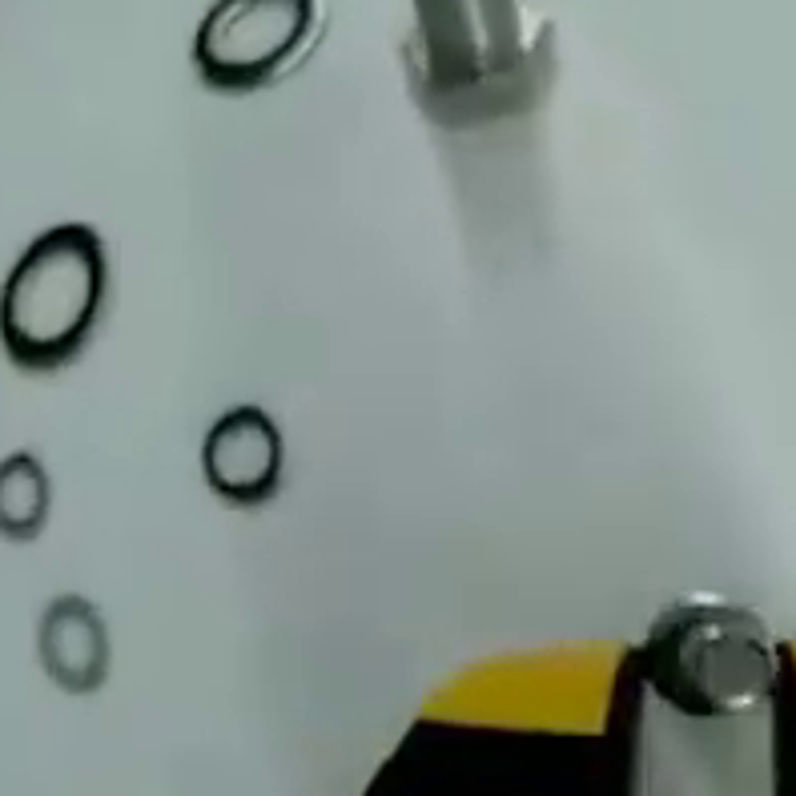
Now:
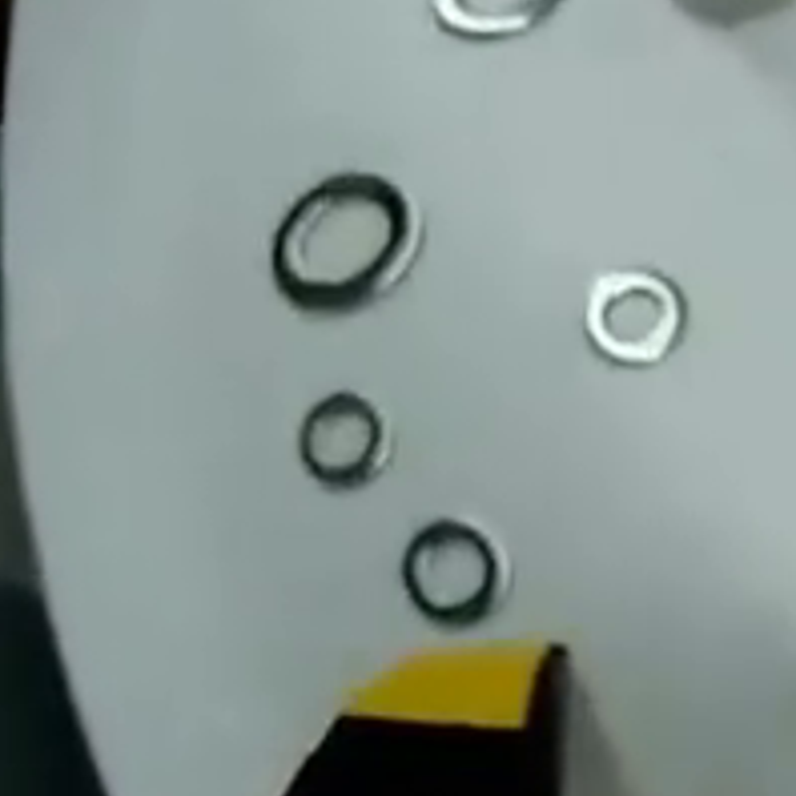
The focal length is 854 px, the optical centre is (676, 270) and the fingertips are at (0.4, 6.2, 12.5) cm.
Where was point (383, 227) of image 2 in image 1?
[85, 290]
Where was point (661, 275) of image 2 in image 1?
[276, 407]
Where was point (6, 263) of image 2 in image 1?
out of view
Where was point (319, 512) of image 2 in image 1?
out of view
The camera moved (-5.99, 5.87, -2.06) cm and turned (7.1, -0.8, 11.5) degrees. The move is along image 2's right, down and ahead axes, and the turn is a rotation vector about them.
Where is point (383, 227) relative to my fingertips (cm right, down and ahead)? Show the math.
In image 1: (85, 290)
Lens distortion: too large to triangulate
Depth by eye ≈ 17.8 cm
Right of the camera ≈ -6.4 cm
Down from the camera ≈ -0.9 cm
From the fingertips = (right, down, depth) - fingertips = (-6.4, -0.9, 17.8) - (0.4, 6.2, 12.5) = (-6.8, -7.1, 5.3) cm
Would the fingertips close on that exact spot? no
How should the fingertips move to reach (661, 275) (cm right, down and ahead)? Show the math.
In image 1: (276, 407)
Lens distortion: large, but it mostly cancels out here
With the camera's turn undone = (276, 407) rotated by (-7.1, 0.8, -11.5) degrees = (324, 596)
Shift in x = 324 - 661 = -337 px
Pixels from centre = 324 - 676 = -352 px
Depth = (focal length * move right - pixels from centre * move ahead) / shift = (854 * (-5.99) - (-352) * (-2.06)) / (-337) = (-5115.46 - 725.12) / (-337) = -5840.58 / (-337) = 17.3 cm
Right of the camera = (x - centre x) * depth / focal length = (661 - 676) * 17.3 / 854 = -0.3 cm
Down from the camera = (y - centre y) * depth / focal length = (275 - 270) * 17.3 / 854 = 0.1 cm
From the fingertips = (right, down, depth) - fingertips = (-0.3, 0.1, 17.3) - (0.4, 6.2, 12.5) = (-0.7, -6.1, 4.8) cm
Would the fingertips close on that exact spot? no
